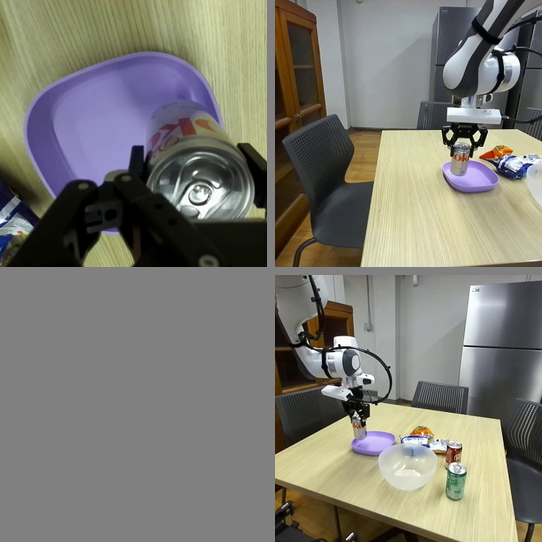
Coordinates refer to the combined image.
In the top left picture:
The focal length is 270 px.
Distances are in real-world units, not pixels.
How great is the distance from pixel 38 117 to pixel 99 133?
0.062m

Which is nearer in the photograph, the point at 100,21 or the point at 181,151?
the point at 181,151

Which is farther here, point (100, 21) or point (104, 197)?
point (100, 21)

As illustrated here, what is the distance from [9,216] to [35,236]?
0.203 meters

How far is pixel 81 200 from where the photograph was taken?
105 mm

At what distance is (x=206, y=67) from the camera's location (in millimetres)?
255

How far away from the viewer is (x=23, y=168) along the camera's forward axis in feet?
1.009

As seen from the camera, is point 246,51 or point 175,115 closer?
point 175,115

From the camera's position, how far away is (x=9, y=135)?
291mm

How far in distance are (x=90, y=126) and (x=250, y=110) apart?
164 millimetres

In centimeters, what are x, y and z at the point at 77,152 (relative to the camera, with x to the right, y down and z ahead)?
(-6.0, 2.0, 29.5)

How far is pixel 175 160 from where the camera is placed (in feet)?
0.444

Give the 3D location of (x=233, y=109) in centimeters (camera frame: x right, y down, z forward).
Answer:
(10.2, -2.5, 27.2)

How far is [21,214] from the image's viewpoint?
0.273 metres

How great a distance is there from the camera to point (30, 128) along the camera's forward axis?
0.258m

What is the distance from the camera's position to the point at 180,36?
243 millimetres
